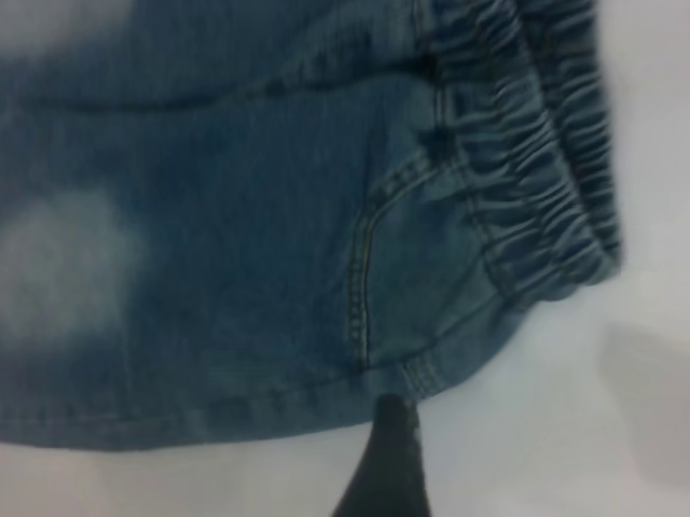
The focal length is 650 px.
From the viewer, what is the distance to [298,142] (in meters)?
0.324

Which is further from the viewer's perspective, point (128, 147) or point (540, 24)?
point (128, 147)

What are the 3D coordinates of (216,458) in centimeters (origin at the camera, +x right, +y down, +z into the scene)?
(-6.7, 10.5, 35.7)

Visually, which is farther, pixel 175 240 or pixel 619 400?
pixel 175 240

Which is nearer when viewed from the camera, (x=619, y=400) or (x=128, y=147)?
(x=619, y=400)

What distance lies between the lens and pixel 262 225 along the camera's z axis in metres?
0.341

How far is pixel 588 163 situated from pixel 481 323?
0.077 meters

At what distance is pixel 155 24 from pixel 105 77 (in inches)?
1.85

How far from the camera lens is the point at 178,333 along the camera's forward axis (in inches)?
14.47

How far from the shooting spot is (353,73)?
0.307 meters

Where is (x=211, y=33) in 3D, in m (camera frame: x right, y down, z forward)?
(-0.069, -0.125, 0.359)

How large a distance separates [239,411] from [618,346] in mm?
189

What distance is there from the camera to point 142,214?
384 mm

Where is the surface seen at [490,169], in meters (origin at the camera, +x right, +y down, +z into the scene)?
(0.061, -0.038, 0.265)

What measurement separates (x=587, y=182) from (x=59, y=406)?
0.335 m

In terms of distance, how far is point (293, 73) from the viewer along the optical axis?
0.329m

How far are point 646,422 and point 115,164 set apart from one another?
31.1 cm

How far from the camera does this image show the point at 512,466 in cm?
27.9

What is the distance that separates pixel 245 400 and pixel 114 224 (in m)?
0.138

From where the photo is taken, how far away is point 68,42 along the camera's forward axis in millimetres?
416

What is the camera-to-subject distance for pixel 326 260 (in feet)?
1.051
